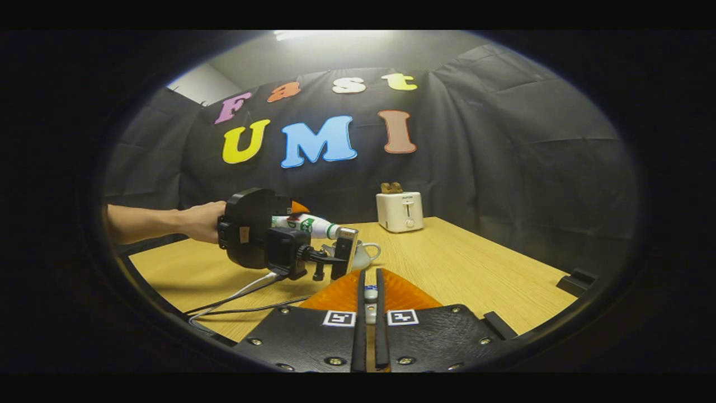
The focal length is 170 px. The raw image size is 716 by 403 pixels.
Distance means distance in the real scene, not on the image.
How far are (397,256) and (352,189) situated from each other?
0.444 m

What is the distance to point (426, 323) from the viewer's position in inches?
2.21

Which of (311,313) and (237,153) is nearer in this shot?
(311,313)

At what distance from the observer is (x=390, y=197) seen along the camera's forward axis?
1.792ft

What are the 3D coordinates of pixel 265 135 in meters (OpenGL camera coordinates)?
(-0.483, 0.470, -0.674)

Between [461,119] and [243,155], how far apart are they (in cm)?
114.0

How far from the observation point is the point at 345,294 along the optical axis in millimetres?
98

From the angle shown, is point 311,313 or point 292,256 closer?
point 311,313

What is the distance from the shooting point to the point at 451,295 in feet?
0.618

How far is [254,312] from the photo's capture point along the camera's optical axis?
6.43 inches

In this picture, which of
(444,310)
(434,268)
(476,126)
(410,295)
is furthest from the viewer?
(476,126)

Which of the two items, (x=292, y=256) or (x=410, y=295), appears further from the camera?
(x=292, y=256)

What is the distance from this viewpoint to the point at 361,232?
0.602 meters

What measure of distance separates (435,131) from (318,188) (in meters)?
0.636

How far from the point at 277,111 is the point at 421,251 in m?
0.984

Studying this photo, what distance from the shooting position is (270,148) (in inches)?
27.06

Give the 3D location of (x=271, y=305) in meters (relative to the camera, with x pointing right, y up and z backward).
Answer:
(-0.122, -0.143, -0.177)

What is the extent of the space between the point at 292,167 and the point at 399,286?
29.53 inches

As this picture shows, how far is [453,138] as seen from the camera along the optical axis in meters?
0.612

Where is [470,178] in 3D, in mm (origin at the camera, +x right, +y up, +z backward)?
(501, 183, -610)

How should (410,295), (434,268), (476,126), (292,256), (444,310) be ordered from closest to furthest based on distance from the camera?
(444,310), (410,295), (292,256), (434,268), (476,126)

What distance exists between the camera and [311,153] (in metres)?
0.694

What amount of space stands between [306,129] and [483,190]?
2.828ft
